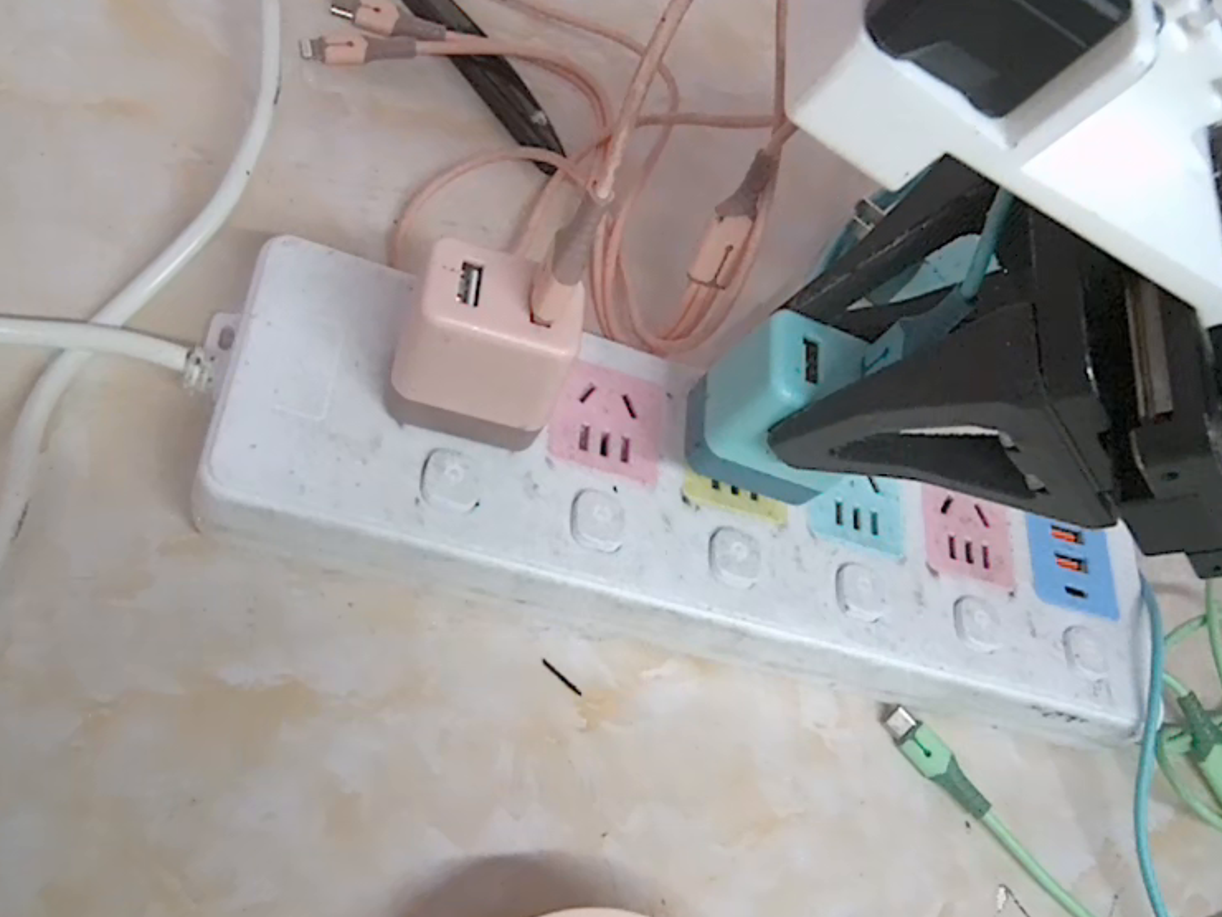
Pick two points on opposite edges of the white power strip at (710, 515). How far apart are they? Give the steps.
Actual size ≈ 29.1 cm
Opposite edges: (217, 372), (1130, 638)
Size in the image = √((1130 − 217)² + (638 − 372)²) = 951 px
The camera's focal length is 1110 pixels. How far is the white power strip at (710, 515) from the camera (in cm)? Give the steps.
Depth = focal length × actual size ÷ size in the image = 1110 × 29.1 ÷ 951 = 34.0 cm
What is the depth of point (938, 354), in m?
0.23
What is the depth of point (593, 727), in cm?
31.0
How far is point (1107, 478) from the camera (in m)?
0.23
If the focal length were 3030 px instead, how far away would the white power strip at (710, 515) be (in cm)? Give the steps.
Depth = focal length × actual size ÷ size in the image = 3030 × 29.1 ÷ 951 = 92.7 cm
